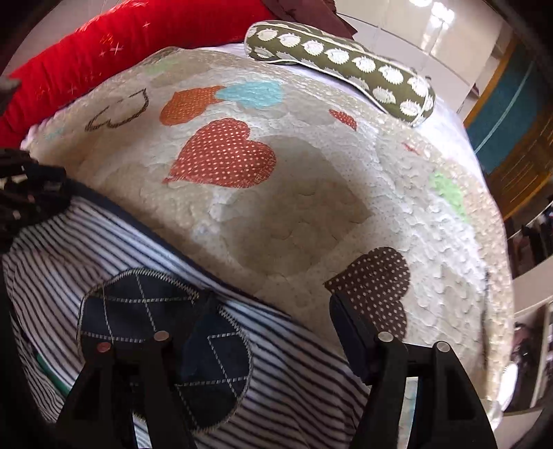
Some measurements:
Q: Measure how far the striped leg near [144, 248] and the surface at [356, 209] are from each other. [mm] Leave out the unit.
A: 158
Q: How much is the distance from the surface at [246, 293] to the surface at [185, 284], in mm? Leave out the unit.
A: 38
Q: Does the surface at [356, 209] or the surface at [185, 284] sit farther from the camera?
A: surface at [356, 209]
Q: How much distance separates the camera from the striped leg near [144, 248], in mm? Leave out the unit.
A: 121
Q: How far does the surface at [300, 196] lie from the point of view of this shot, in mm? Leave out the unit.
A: 157
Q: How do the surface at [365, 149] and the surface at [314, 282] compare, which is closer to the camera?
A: surface at [314, 282]
